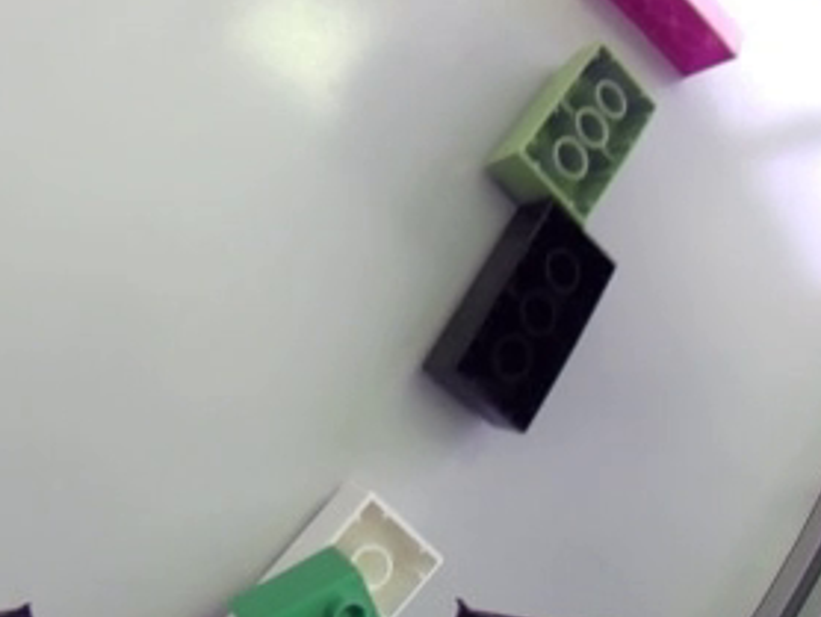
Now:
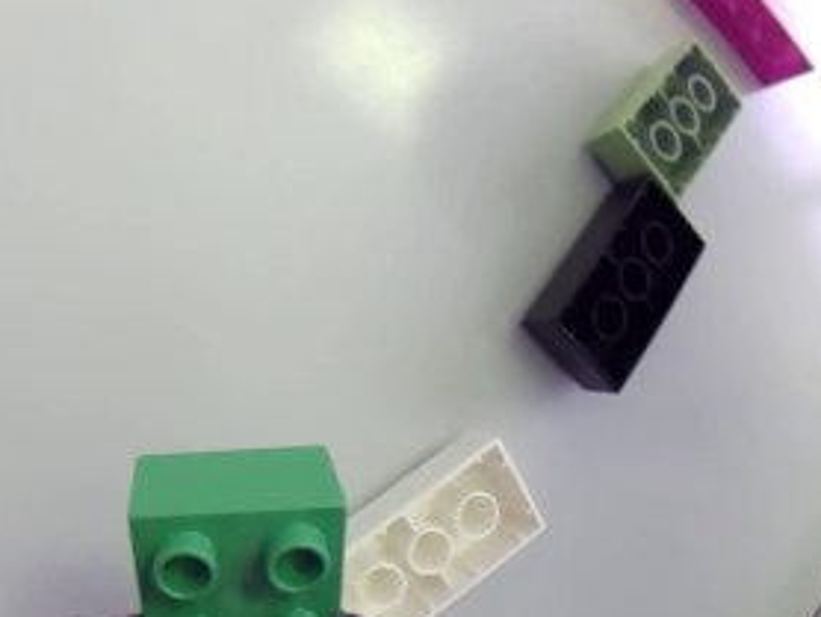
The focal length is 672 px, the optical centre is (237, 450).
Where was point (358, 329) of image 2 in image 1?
[249, 389]
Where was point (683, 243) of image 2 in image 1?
[591, 268]
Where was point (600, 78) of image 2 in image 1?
[504, 89]
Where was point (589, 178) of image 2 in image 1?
[491, 203]
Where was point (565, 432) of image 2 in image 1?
[472, 471]
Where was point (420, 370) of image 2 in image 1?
[316, 424]
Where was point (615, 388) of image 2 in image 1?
[521, 428]
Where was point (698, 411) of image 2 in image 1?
[617, 428]
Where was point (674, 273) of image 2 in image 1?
[582, 301]
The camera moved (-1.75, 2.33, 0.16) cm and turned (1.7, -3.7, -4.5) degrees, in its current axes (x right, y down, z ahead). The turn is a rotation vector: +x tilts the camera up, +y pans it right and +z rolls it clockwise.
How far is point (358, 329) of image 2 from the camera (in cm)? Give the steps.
Match in image 1: (249, 389)
Lens distortion: small
Without the rotation = (249, 389) rotated by (-1.7, 3.7, 4.5) degrees = (296, 412)
Parallax in y = 412 - 329 = 83 px
Pixels from centre = 412 - 450 = -38 px
Depth = (focal length * move down - pixels from centre * move ahead) / parallax = (672 * 2.33 - (-38) * 0.16) / 83 = (1565.76 - (-6.08)) / 83 = 1571.84 / 83 = 18.9 cm
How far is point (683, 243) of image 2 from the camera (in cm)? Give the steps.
Match in image 1: (591, 268)
Lens distortion: too large to triangulate
Estimated depth: about 16.8 cm
